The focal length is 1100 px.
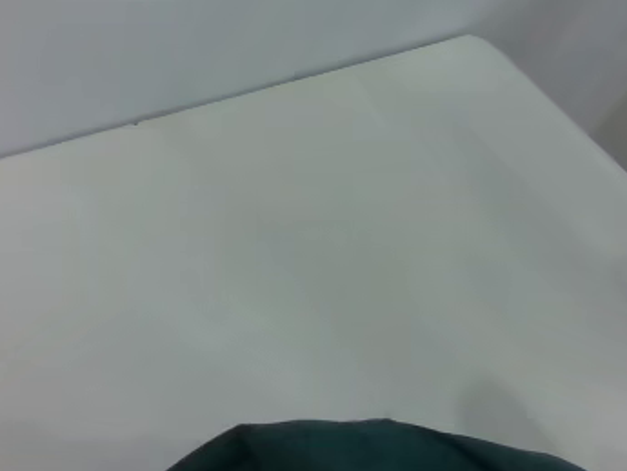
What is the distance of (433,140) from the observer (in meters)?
0.675

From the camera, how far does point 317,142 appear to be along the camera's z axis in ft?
1.989

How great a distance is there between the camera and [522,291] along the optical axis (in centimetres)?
61.8

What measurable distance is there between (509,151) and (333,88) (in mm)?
136

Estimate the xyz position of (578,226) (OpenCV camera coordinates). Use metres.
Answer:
(0.166, -0.005, 0.700)

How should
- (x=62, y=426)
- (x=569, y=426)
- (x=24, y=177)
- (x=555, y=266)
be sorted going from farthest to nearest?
(x=555, y=266), (x=569, y=426), (x=24, y=177), (x=62, y=426)

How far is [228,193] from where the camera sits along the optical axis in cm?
53.6

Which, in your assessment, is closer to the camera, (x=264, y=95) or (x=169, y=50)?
(x=169, y=50)

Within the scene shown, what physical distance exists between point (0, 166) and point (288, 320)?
5.59 inches

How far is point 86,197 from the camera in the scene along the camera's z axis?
481 millimetres

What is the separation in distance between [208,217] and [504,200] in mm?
226

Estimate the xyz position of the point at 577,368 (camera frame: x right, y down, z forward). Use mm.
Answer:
(141, 71, 596)

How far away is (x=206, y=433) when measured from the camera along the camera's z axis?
1.413 ft

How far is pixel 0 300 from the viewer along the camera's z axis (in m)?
0.420

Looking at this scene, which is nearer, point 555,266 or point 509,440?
point 509,440

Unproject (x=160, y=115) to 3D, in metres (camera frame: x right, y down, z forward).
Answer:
(-0.075, -0.059, 0.547)

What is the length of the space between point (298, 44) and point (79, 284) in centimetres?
21.3

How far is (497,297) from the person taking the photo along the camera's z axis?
0.601 meters

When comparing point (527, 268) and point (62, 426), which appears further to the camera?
point (527, 268)

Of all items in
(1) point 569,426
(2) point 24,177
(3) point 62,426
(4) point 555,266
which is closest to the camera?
(3) point 62,426

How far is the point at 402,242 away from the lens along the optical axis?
58.8 centimetres

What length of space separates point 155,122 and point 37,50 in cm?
12.3
